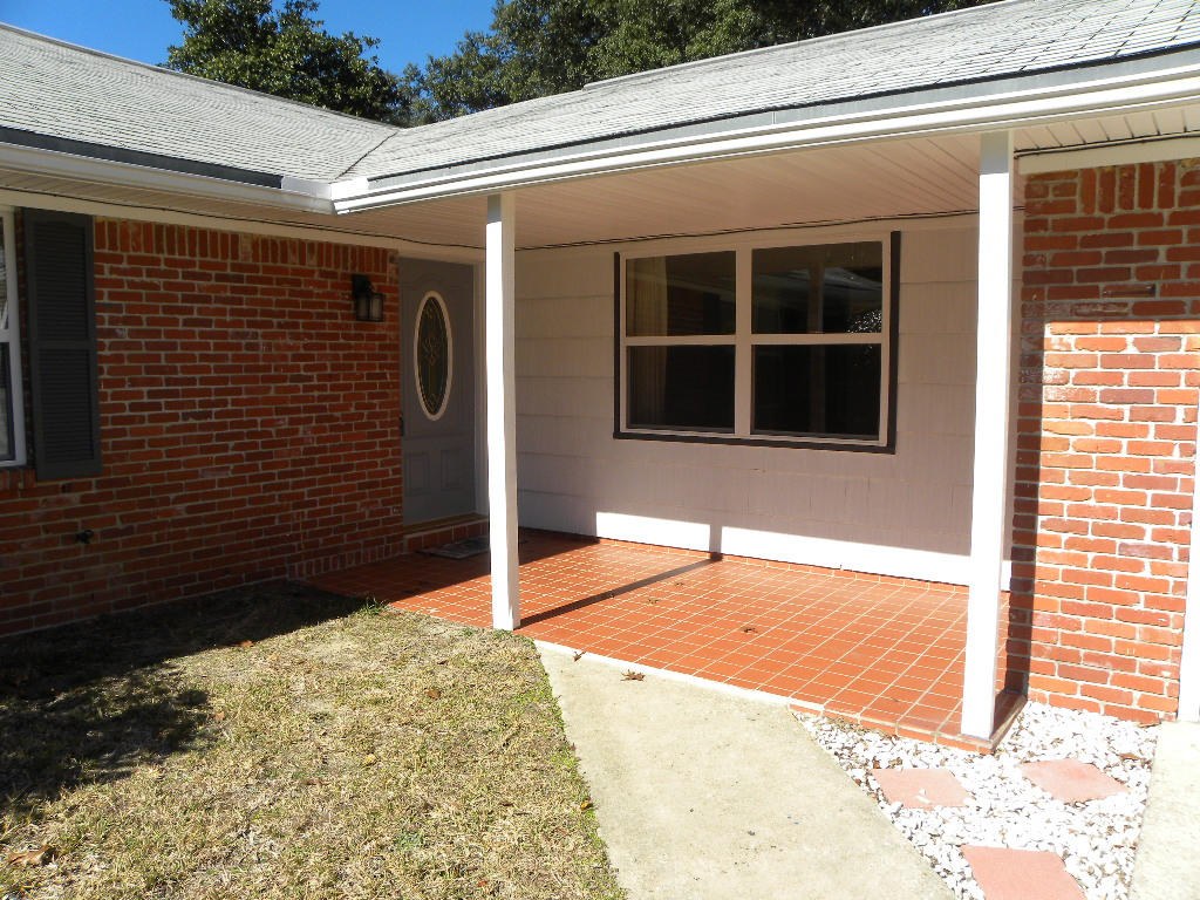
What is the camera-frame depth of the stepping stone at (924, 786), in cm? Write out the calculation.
Edges: (879, 788), (964, 789)
Real span parallel to the image plane ≈ 29.8 cm
Span in the image = √((964 - 879)² + (789 - 788)²) = 85 px
Focal length ≈ 900 px
Depth = focal length × real span / span in the image = 900 × 29.8 / 85 = 315.5 cm
